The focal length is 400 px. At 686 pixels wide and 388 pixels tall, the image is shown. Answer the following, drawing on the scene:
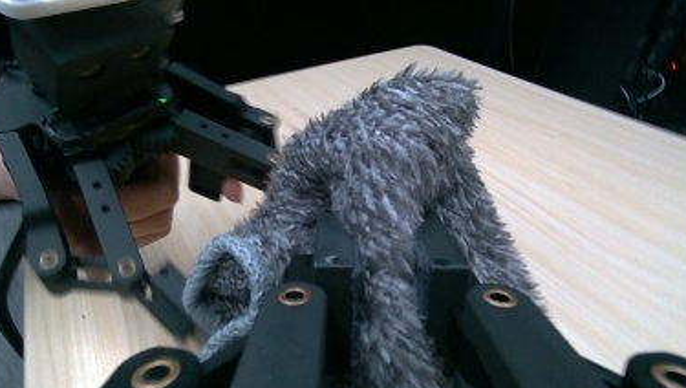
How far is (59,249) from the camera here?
127 mm

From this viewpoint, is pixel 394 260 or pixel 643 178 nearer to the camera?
pixel 394 260

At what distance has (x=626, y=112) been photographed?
1.525 m

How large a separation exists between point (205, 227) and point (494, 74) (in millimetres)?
472

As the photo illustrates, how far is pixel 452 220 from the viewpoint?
9.6 cm

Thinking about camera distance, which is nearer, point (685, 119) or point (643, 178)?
point (643, 178)

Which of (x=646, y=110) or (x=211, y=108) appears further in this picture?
(x=646, y=110)

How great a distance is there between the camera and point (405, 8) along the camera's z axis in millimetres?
1155

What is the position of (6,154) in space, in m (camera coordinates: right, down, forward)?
(-0.119, -0.014, 0.138)

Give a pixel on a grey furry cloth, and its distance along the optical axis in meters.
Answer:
(386, 167), 0.086 meters

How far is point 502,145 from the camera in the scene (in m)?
0.418

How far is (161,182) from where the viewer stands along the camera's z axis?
19.5 cm

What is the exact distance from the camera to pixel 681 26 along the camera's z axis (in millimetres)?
1549

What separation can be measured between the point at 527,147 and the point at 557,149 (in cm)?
2.8

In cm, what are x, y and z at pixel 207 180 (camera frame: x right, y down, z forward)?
(-6.8, -0.7, 19.7)

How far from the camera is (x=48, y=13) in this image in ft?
0.382

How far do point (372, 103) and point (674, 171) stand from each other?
1.354 feet

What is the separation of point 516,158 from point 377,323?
1.206 feet
